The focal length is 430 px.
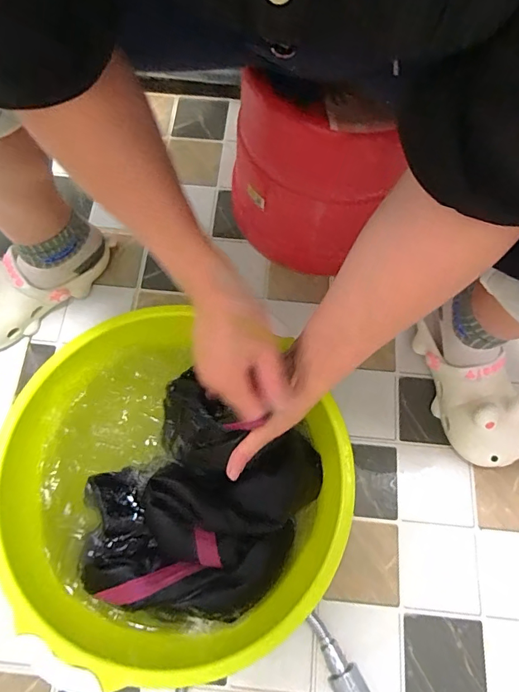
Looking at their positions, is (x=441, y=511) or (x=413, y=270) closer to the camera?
(x=413, y=270)

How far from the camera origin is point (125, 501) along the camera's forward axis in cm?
47.3

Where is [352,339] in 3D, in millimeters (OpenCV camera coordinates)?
(75, -6, 345)

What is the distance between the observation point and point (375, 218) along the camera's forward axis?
0.32m

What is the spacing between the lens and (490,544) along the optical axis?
0.54 metres

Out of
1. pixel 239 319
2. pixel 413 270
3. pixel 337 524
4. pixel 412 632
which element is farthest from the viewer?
pixel 412 632

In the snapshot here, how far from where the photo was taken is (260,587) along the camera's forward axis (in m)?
0.44

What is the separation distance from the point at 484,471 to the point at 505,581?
129 millimetres

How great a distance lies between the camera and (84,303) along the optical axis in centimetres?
66.1

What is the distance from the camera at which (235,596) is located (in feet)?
1.42

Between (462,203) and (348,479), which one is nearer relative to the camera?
(462,203)

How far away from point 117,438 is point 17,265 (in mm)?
290

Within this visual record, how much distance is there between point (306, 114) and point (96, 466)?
45.9cm

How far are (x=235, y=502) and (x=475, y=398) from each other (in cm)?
33.7

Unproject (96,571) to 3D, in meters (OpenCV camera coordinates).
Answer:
(-0.168, 0.233, 0.441)

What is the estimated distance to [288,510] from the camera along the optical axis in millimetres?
440

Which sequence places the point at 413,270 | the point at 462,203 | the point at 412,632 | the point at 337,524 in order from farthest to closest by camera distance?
the point at 412,632 > the point at 337,524 > the point at 413,270 > the point at 462,203

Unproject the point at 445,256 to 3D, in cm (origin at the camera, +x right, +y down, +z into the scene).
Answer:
(12.1, -5.8, 27.9)

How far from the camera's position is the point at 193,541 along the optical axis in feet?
1.45

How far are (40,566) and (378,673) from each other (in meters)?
0.39

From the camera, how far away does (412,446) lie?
586 millimetres

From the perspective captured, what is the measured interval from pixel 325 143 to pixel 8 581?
55.7cm
